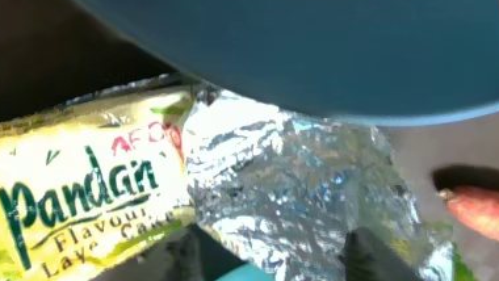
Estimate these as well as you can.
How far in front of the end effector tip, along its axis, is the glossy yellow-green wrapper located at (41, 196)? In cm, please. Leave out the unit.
0.8
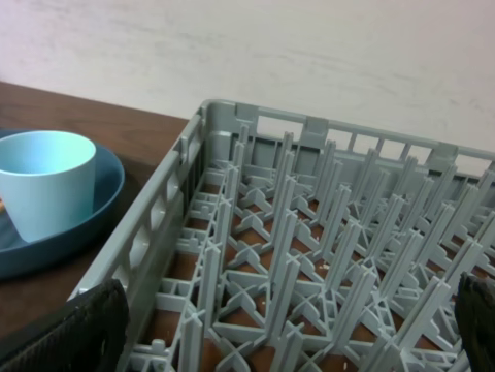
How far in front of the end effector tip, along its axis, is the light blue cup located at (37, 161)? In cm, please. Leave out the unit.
20.0
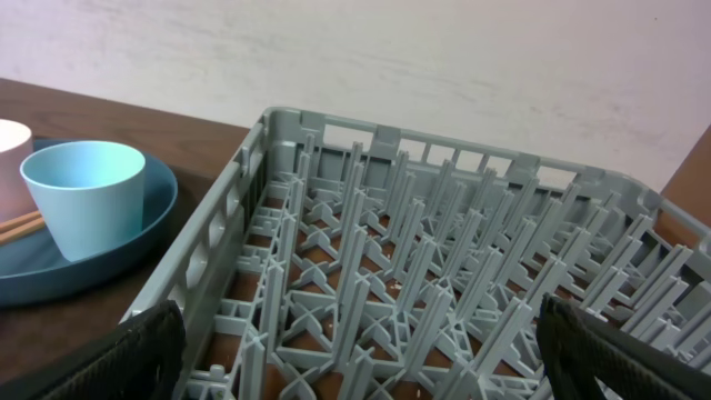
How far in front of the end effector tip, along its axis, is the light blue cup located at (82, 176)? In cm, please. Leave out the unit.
19.8
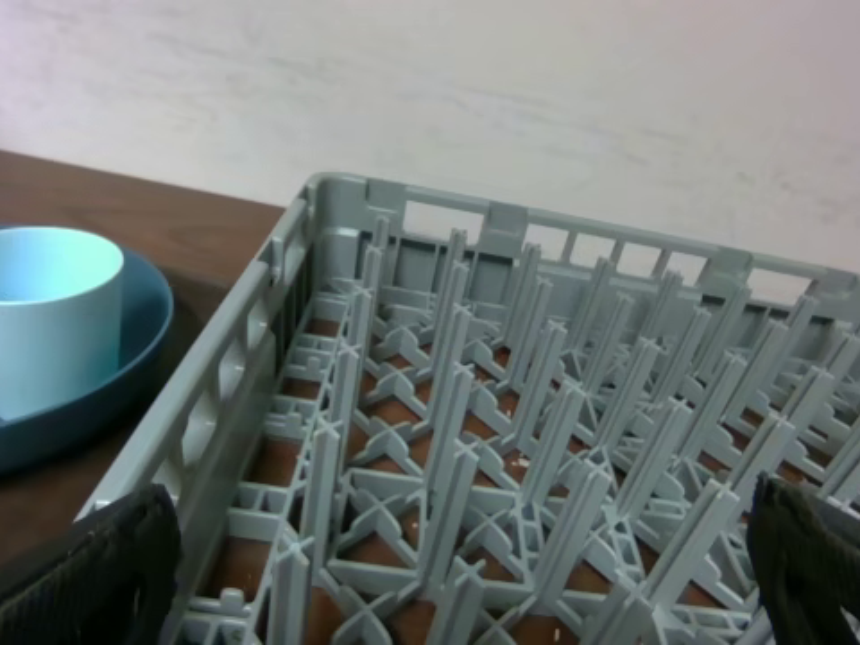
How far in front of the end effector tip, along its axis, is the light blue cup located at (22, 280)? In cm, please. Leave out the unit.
20.0
